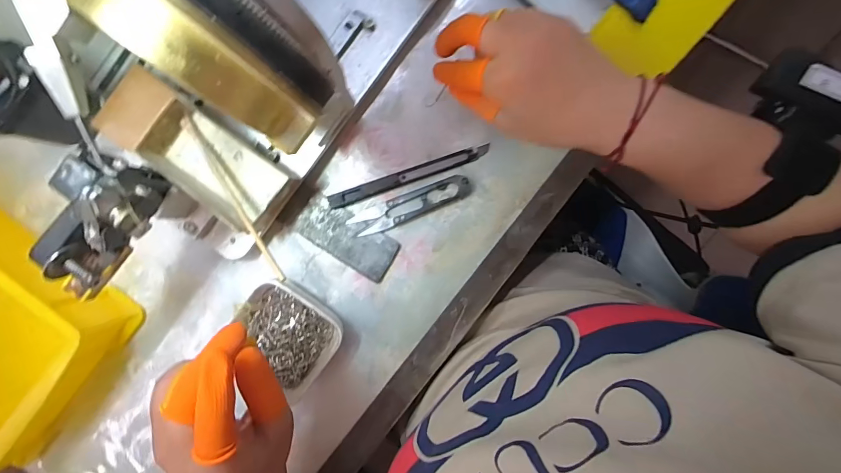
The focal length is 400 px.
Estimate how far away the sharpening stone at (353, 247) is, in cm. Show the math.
Edge pixels: (303, 208), (391, 265)
Physical size parallel to the image plane ~ 8.6 cm
Size in the image = sqrt((391 - 303)**2 + (265 - 208)**2) = 105 px
Distance from the camera = focal length * physical size / size in the image = 400 * 8.6 / 105 = 32.8 cm
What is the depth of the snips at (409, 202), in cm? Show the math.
Edge pixels: (349, 225), (468, 177)
Physical size parallel to the image plane ~ 10.4 cm
Size in the image = sqrt((468 - 349)**2 + (225 - 177)**2) = 128 px
Distance from the camera = focal length * physical size / size in the image = 400 * 10.4 / 128 = 32.5 cm
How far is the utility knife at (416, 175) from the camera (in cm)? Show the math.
Edge pixels: (328, 204), (489, 148)
Physical size parallel to the image plane ~ 13.9 cm
Size in the image = sqrt((489 - 328)**2 + (204 - 148)**2) = 170 px
Distance from the camera = focal length * physical size / size in the image = 400 * 13.9 / 170 = 32.7 cm
